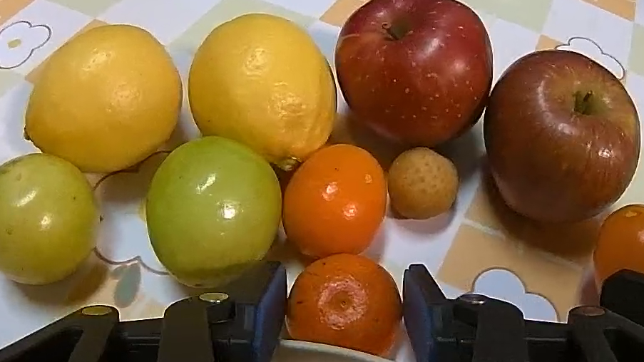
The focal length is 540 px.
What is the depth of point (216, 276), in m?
0.17
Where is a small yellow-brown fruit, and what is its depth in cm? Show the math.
Pixel: (421, 177)
Edge pixels: (423, 147), (423, 219)
Span in the image = 219 - 147 = 72 px
Real span ~ 2.6 cm
Depth = focal length * real span / span in the image = 540 * 2.6 / 72 = 19.5 cm
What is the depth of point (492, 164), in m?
0.19
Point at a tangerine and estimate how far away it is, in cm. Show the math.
Pixel: (338, 194)
Edge pixels: (283, 200), (386, 200)
Span in the image = 386 - 283 = 103 px
Real span ~ 3.5 cm
Depth = focal length * real span / span in the image = 540 * 3.5 / 103 = 18.3 cm
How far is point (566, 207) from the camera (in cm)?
17.6
